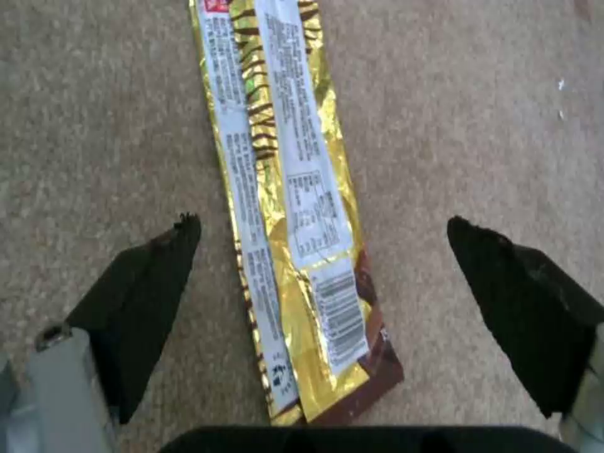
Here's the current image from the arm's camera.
Checking: how far is the carpet seen at (491, 126) from my camera right now? Answer in m. Roughly is fine. 0.27 metres.
I'd like to know the distance between the carpet seen at (491, 126) and the spot at (436, 413). Answer in m. Roughly is fine. 0.19 metres.
Compare the depth of the spot at (241, 163) and the spot at (34, 218). Which is farther? The spot at (241, 163).
How far off is the spot at (241, 163) from the spot at (360, 68)? Answer in m. Roughly is fine. 0.10 metres.
Which is farther out, the spot at (348, 246) or the spot at (23, 197)? The spot at (348, 246).
Can you tell how far the spot at (436, 413) is from the camera? Answer in m. Roughly is fine. 0.20 metres.
